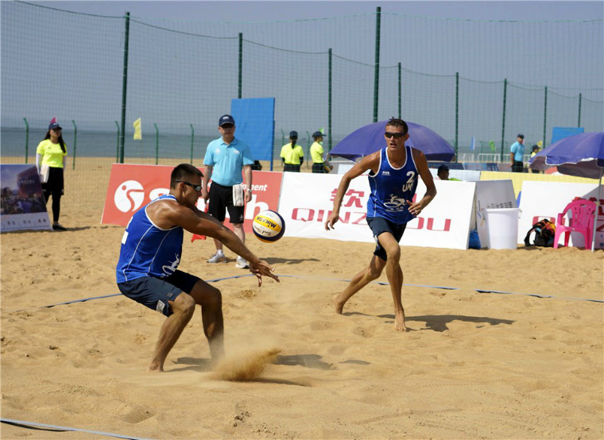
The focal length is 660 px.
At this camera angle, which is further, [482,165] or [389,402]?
[482,165]

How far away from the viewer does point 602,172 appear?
11078 mm

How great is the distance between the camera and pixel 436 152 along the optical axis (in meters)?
11.2

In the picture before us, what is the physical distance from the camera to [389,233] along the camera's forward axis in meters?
5.75

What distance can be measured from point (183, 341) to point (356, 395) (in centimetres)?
194

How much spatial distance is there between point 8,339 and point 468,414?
11.3 feet

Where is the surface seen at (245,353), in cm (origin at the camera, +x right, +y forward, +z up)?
(-40, 462, -93)

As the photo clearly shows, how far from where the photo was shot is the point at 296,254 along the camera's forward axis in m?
9.81

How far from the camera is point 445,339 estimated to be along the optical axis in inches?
213

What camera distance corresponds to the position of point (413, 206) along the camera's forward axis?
567 cm

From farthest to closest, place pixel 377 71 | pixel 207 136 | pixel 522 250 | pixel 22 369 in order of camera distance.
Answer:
pixel 207 136
pixel 377 71
pixel 522 250
pixel 22 369

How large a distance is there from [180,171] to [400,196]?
2.26 m

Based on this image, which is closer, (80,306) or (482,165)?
(80,306)

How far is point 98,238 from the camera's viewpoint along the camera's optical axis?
1073 cm

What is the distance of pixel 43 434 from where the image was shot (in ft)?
10.1

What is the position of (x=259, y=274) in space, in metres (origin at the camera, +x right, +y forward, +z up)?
(-0.29, 4.44, -0.37)

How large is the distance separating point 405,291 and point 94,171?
21.8m

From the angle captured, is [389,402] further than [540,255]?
No

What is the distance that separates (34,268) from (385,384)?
5.56m

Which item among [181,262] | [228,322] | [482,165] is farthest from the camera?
[482,165]

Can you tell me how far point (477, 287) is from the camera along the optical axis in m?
7.60

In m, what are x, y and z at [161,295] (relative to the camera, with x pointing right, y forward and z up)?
(-0.91, 4.29, -0.49)

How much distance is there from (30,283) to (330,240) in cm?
518
